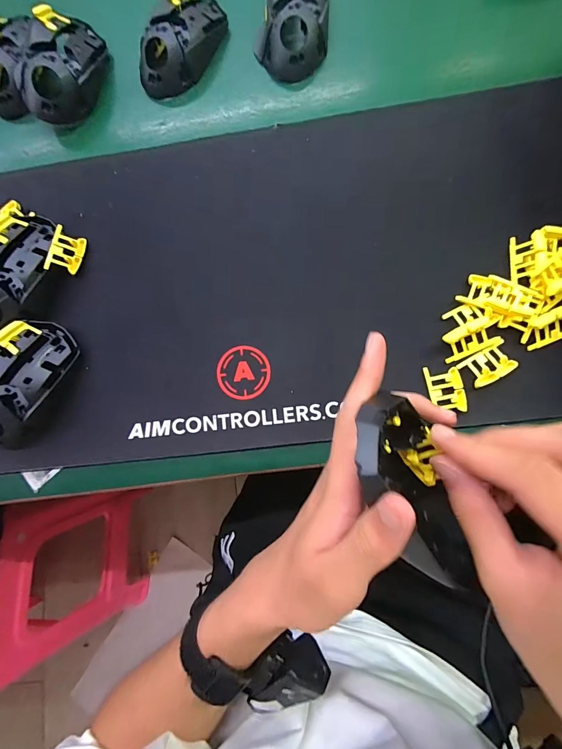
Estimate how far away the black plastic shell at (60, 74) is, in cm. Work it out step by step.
Edge pixels: (50, 6), (50, 124)
Real span ≈ 12.2 cm
Apparent span = 124 - 6 = 118 px
Focal length ≈ 340 px
Distance = focal length * real span / apparent span = 340 * 12.2 / 118 = 35.2 cm
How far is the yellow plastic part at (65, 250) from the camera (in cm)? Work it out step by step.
Edge pixels: (60, 224), (46, 270)
Real span ≈ 4.5 cm
Apparent span = sqrt((60 - 46)^2 + (270 - 224)^2) = 48 px
Distance = focal length * real span / apparent span = 340 * 4.5 / 48 = 31.9 cm
